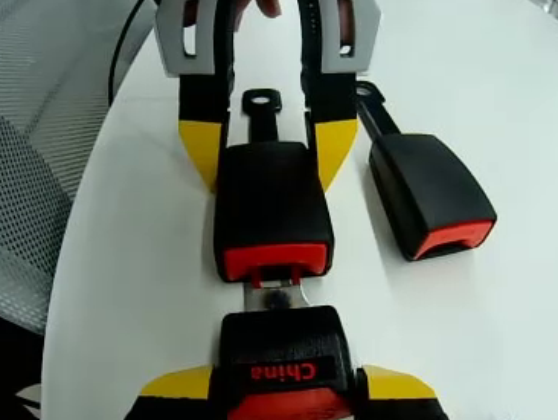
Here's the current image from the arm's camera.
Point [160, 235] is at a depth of 16.0 cm.
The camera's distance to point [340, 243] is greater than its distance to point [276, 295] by 2.3 cm.
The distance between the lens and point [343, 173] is 18.6 cm.
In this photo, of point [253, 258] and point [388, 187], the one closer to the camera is point [253, 258].
